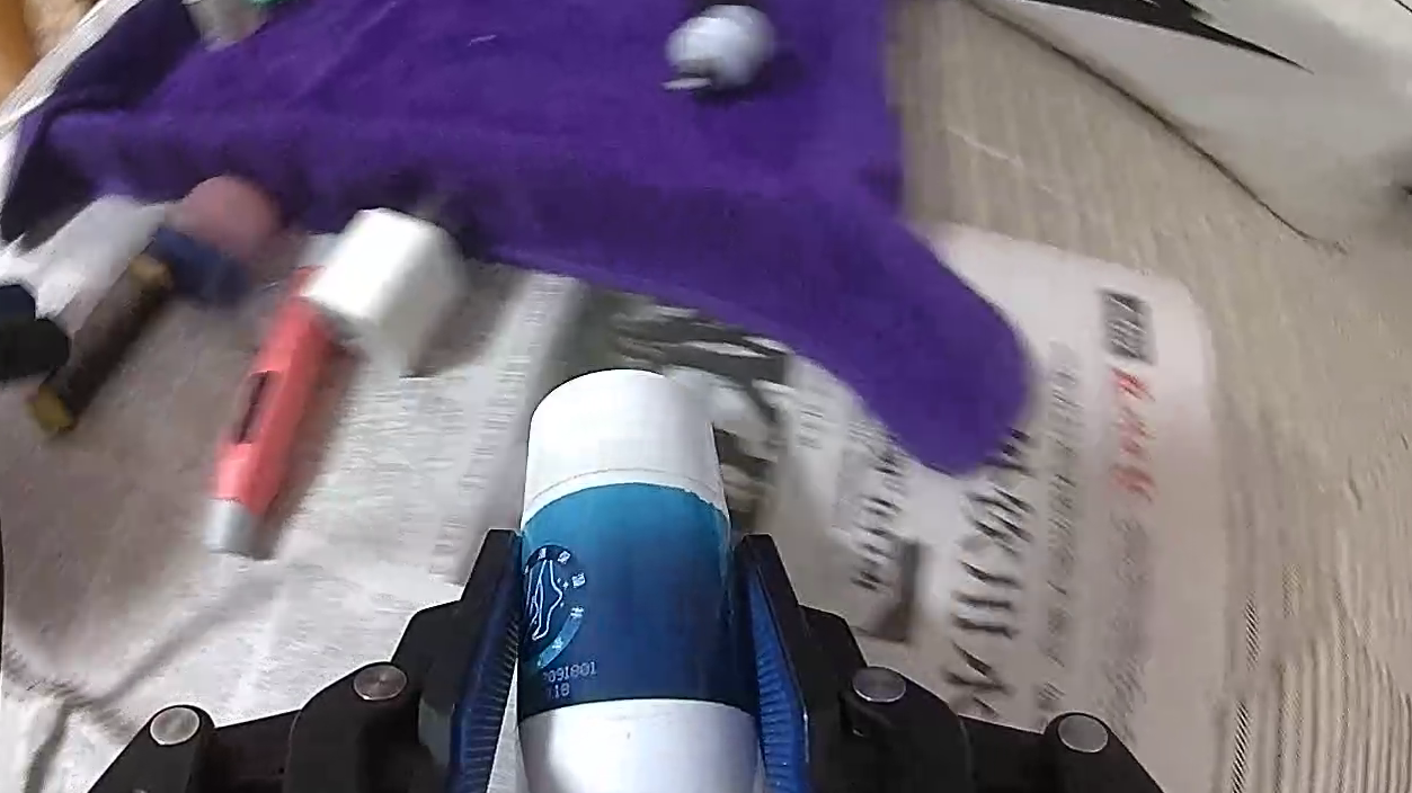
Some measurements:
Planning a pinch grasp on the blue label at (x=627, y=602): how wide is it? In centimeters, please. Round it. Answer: Approximately 3 cm.
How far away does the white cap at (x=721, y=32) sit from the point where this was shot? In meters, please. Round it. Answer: Approximately 0.19 m.
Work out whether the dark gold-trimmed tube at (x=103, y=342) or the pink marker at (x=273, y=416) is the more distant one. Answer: The dark gold-trimmed tube.
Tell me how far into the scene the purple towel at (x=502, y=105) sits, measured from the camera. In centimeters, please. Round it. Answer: Approximately 21 cm.
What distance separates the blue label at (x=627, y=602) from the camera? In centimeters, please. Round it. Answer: Approximately 9 cm.
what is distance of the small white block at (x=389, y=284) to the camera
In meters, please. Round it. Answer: Approximately 0.15 m.
